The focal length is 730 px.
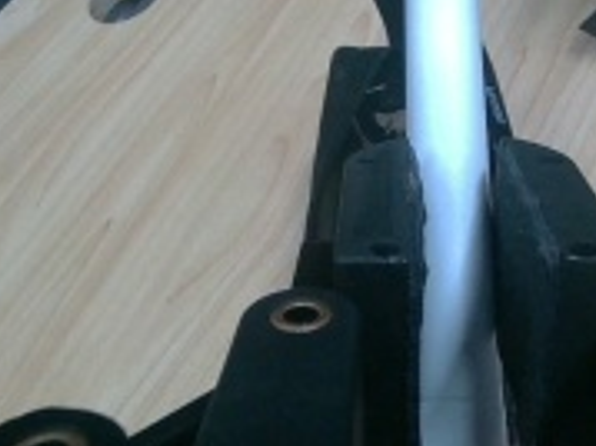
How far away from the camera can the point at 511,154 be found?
0.098 metres

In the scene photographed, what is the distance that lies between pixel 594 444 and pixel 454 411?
18mm

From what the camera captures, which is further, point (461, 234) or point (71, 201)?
point (71, 201)

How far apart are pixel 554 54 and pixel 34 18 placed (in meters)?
0.330

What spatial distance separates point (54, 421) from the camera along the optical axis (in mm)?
66

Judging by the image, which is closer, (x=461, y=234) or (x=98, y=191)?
(x=461, y=234)

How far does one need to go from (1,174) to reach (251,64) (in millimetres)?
148

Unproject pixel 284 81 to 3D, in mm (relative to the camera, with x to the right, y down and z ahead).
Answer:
(-6, -76, 388)

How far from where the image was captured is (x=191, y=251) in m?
0.347

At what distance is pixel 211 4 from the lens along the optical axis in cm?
43.9

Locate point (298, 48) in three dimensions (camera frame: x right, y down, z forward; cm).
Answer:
(0.1, -9.7, 39.8)

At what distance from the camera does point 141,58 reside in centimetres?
43.1

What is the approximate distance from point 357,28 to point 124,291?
0.184 meters

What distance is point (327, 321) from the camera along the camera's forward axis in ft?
0.242

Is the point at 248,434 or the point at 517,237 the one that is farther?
the point at 517,237

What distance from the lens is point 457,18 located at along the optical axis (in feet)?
0.392

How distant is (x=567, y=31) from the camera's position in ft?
1.141

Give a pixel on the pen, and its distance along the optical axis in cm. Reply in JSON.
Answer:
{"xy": [447, 81], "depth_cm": 11.3}
